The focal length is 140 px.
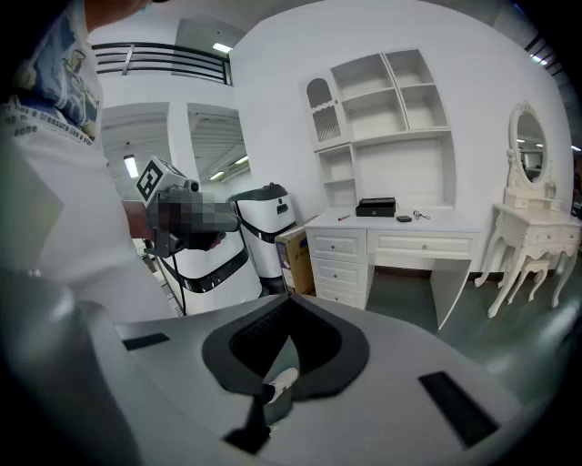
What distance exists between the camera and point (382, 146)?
894mm

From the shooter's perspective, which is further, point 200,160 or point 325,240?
point 200,160

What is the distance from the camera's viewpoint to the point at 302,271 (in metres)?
1.096

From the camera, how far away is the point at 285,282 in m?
1.145

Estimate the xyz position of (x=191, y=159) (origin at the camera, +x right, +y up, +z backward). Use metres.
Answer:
(-1.105, 0.771, -1.230)

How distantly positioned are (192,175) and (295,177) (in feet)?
3.762

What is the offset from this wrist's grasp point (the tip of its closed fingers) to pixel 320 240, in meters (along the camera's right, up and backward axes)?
(0.192, -0.019, -0.759)

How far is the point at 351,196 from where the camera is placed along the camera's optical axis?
119.2 cm

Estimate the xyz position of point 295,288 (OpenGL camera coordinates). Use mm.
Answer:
(29, -483, -1085)

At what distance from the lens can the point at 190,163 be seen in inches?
48.43

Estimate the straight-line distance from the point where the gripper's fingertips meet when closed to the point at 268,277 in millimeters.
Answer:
1231

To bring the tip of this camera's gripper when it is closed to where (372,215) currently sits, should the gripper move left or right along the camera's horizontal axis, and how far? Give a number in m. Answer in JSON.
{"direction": "right", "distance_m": 0.508}

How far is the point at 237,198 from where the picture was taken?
1.181 metres

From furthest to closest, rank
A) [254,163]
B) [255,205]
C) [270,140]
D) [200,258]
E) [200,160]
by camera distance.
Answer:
[200,160]
[254,163]
[270,140]
[255,205]
[200,258]

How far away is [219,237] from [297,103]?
5.290ft

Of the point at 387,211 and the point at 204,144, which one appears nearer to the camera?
the point at 387,211

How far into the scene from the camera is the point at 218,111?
4.940ft

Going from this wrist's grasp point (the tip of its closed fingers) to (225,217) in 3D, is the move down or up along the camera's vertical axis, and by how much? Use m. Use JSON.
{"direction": "up", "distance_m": 0.070}

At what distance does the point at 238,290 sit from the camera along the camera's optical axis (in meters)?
0.886

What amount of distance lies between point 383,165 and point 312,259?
95.6 cm

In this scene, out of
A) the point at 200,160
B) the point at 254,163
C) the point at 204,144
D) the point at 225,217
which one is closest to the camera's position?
the point at 225,217

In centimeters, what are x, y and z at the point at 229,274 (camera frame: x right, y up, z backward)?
(-40.5, -29.4, -83.4)

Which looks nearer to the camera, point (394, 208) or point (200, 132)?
point (394, 208)

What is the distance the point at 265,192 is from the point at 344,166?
2.424ft

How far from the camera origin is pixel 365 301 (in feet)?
2.770

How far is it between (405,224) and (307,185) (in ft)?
3.422

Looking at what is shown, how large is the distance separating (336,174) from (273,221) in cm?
72.9
